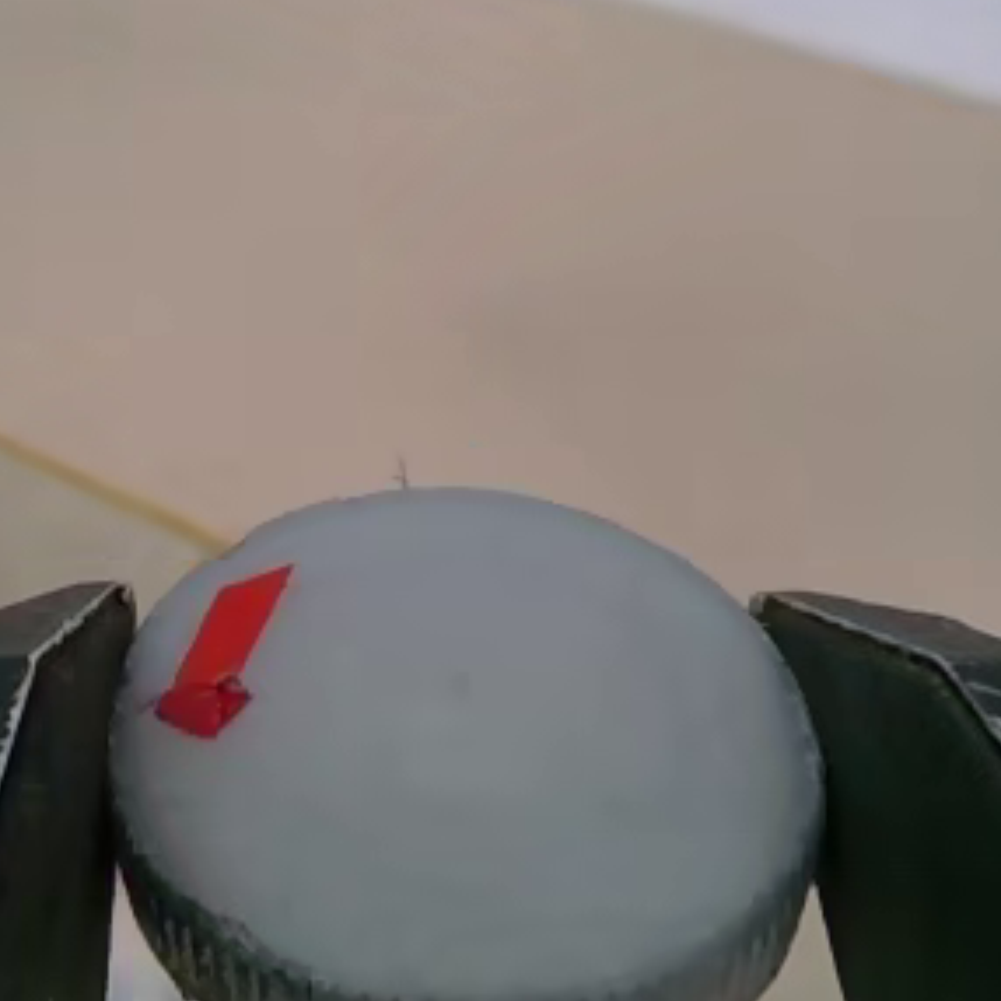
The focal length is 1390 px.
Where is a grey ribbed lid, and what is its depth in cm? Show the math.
Pixel: (470, 852)
Opposite edges: (117, 799), (820, 799)
Size in the image = 820 - 117 = 703 px
Real size ~ 4.4 cm
Distance from the camera = focal length * real size / size in the image = 1390 * 4.4 / 703 = 8.7 cm
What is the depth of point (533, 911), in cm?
7.7
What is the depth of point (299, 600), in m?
0.10
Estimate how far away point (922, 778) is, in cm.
7.7
